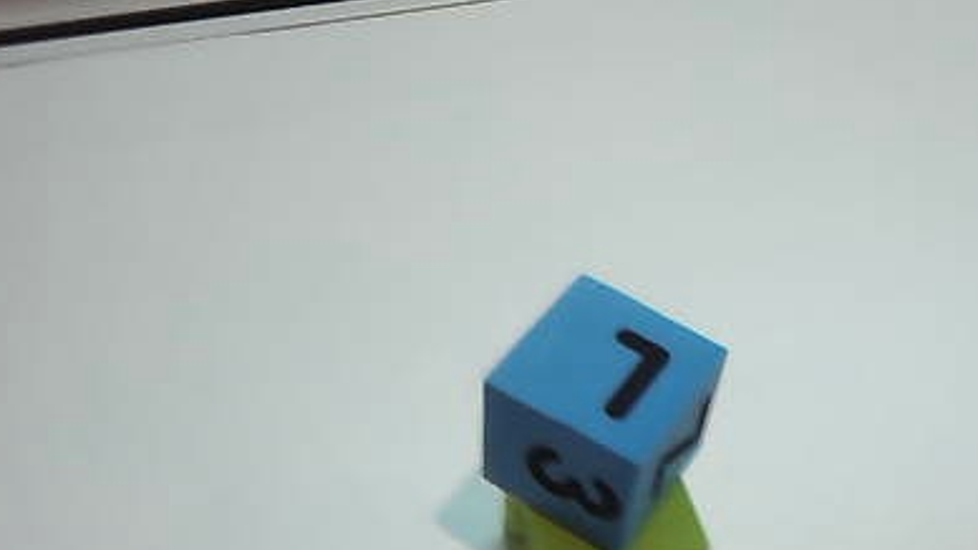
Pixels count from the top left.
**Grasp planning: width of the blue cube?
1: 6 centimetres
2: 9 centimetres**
1

